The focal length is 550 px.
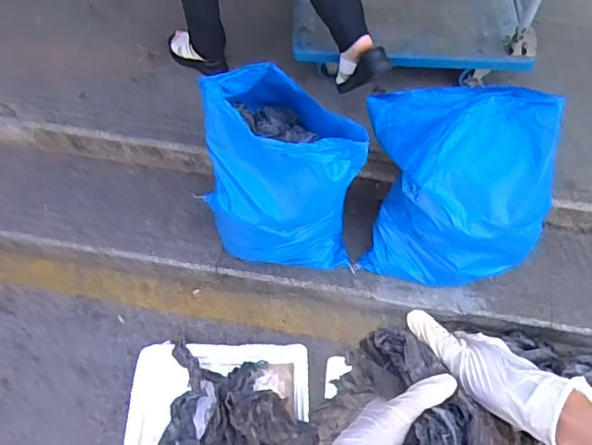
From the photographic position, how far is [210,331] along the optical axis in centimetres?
155.7

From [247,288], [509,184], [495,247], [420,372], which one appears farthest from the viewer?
[247,288]

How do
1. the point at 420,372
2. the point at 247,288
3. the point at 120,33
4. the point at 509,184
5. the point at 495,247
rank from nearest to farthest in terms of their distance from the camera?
the point at 420,372 < the point at 509,184 < the point at 495,247 < the point at 247,288 < the point at 120,33

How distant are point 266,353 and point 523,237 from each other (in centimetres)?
71.3

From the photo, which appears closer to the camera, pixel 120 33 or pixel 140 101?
pixel 140 101

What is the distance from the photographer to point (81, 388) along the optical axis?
1.477 meters

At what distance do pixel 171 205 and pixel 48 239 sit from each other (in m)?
0.358

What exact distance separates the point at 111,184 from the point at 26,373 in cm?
58.6

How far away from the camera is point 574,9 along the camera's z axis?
1872 mm

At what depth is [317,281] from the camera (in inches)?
59.36

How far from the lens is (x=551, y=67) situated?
5.705 feet

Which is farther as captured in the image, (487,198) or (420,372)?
(487,198)

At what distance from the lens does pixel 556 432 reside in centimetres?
36.4

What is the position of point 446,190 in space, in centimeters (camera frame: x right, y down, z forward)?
(33.6, -7.1, 123.1)

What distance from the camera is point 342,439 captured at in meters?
0.415

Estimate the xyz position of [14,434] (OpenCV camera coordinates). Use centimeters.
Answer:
(-72.1, 54.2, 141.5)

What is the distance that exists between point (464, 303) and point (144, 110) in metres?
1.059

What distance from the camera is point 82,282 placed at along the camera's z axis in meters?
1.641

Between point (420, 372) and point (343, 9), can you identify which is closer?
point (420, 372)

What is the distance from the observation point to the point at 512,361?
0.405m

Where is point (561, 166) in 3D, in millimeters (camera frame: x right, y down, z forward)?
(741, -156, 1546)

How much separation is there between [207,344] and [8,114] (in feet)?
3.029

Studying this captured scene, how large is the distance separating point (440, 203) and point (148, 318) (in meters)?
0.875
